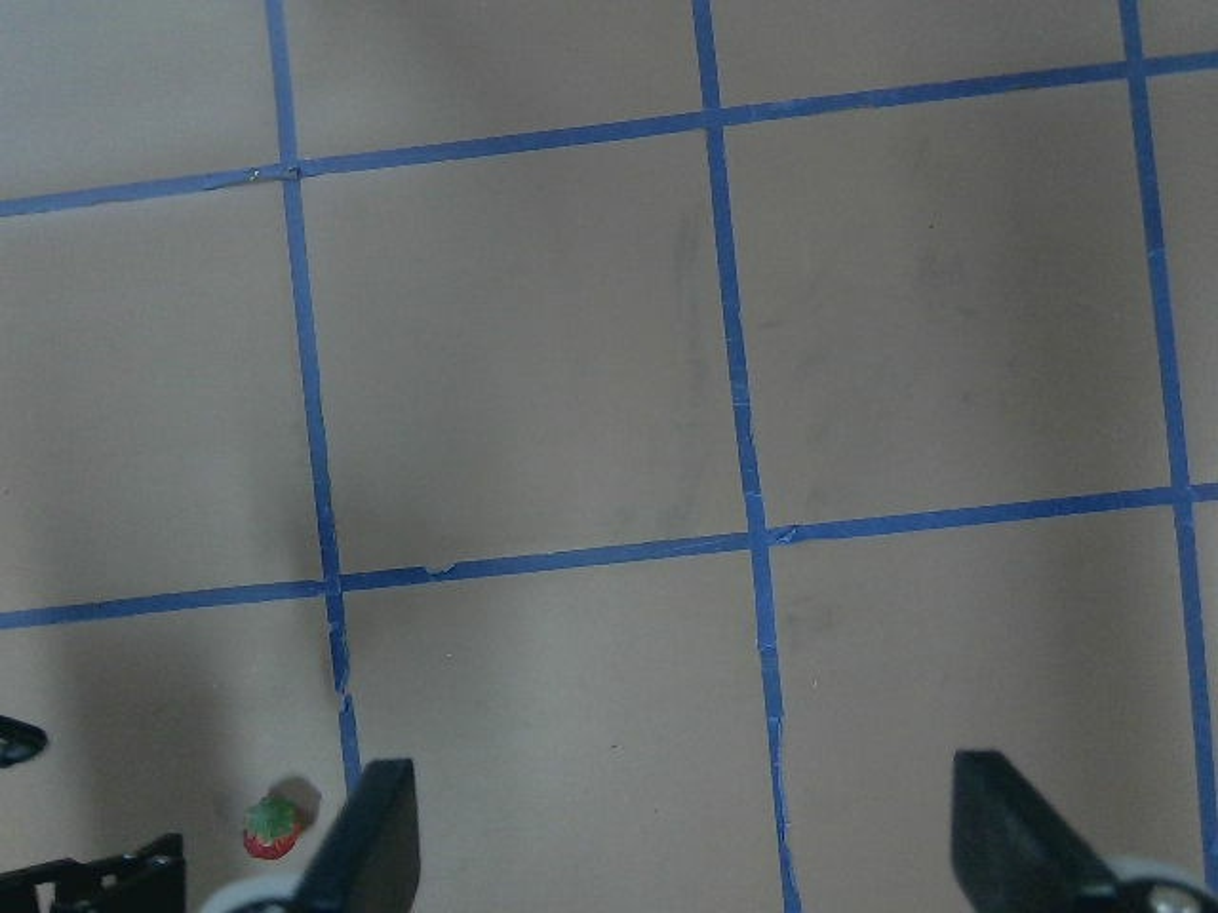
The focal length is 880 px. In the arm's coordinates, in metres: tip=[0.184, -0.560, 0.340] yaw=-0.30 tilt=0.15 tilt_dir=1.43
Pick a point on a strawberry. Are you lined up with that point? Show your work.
Strawberry: pixel (273, 822)
Going straight down, the gripper lands at: (656, 589)
Gap right in the image ≈ -0.212 m
Gap up in the image ≈ -0.121 m
Image right, in the arm's axes = (cos(yaw), sin(yaw)) = (cos(-0.30), sin(-0.30)) = (0.955, -0.296)
Image up, in the arm's axes = (-sin(yaw), cos(yaw)) = (0.296, 0.955)
Move = gap right · image right + gap up · image up = -0.212 · (0.955, -0.296) + (-0.121) · (0.296, 0.955) = (-0.238, -0.053) m
New position = tip + move = (0.184, -0.560) + (-0.238, -0.053) = (-0.054, -0.613) m
Length of the move = √((-0.238)² + (-0.053)²) = 0.244 m
Lined up (within 0.02 m)? 0.244 ≥ 0.02, so no
